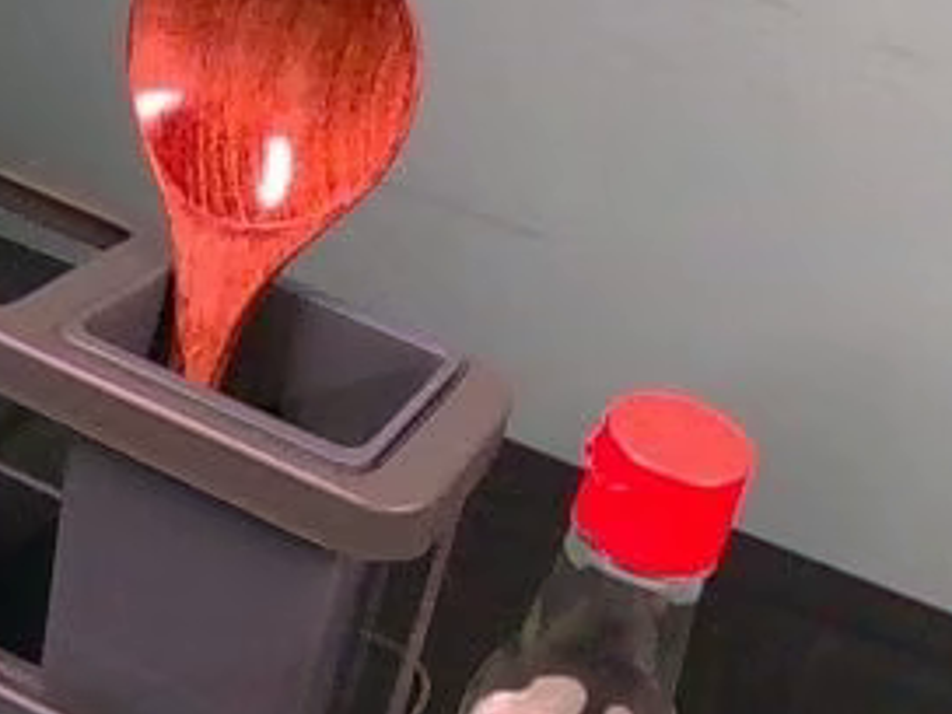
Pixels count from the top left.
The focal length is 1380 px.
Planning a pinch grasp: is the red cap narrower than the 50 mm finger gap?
Yep
